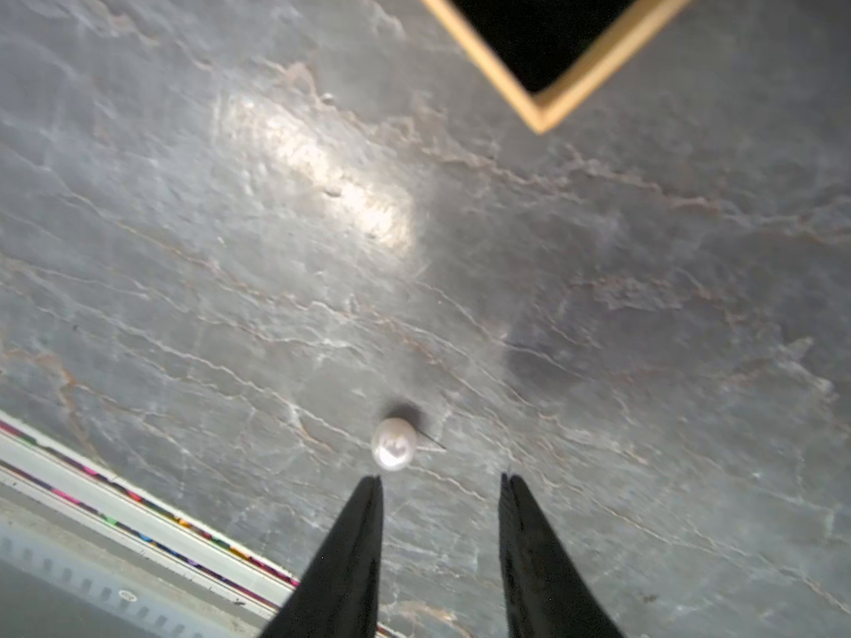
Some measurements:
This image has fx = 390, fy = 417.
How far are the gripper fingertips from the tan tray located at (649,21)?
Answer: 96 millimeters
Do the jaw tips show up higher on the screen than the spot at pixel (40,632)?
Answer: yes
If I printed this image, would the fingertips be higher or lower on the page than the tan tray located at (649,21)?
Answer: lower
